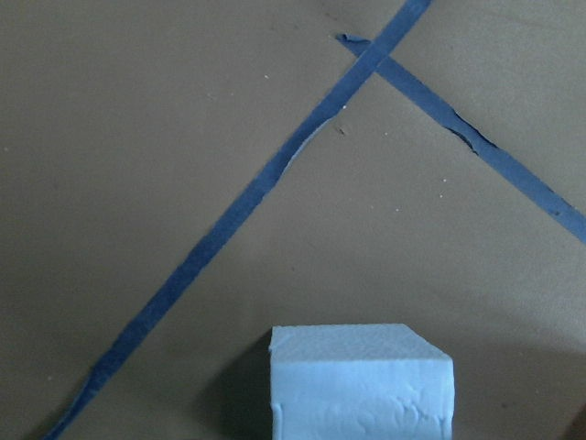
Looking through the camera, the spot at (504, 40) is about 20.2 centimetres away.
The distance between the lens and the spot at (397, 284) is 19.6 centimetres.
Measured from the camera, the spot at (409, 227) is 19.7 centimetres away.
The distance between the lens and the spot at (525, 314) is 19.6 centimetres.
The spot at (52, 184) appears at a camera distance of 19.5 centimetres.
The spot at (73, 181) has a depth from the camera of 19.5 centimetres.
From the lens, the spot at (210, 126) is about 19.7 centimetres away.
